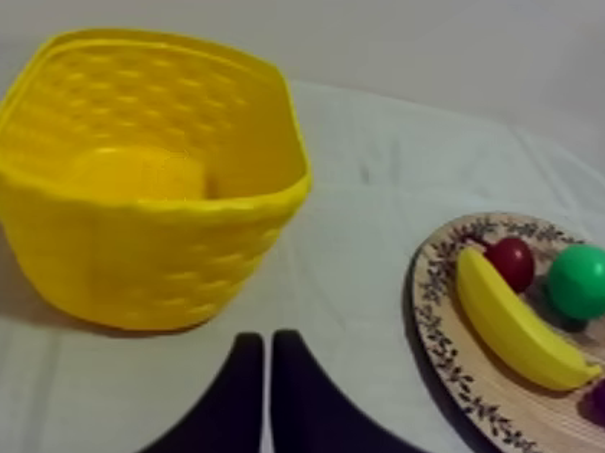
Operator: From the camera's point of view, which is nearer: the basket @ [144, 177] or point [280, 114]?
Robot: point [280, 114]
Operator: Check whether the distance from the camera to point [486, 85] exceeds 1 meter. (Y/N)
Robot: N
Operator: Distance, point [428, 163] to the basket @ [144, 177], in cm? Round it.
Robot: 31
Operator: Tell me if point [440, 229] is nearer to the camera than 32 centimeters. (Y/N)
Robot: N
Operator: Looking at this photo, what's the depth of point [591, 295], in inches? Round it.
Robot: 17
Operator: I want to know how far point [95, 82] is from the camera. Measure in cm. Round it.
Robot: 43
